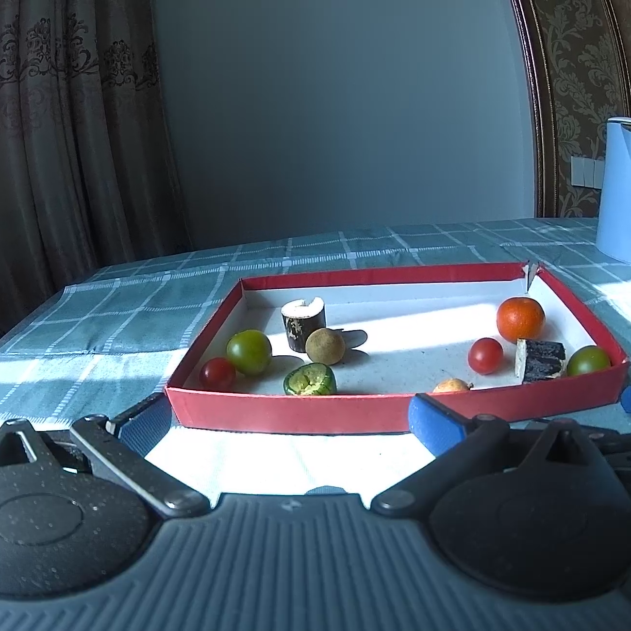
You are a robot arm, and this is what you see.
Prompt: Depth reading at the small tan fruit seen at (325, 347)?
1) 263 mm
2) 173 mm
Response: 1) 263 mm

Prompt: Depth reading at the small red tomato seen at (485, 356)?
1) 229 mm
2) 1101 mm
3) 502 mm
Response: 1) 229 mm

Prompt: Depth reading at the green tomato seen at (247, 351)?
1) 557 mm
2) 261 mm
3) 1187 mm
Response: 2) 261 mm

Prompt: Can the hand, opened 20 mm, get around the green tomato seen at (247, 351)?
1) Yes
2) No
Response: 2) No

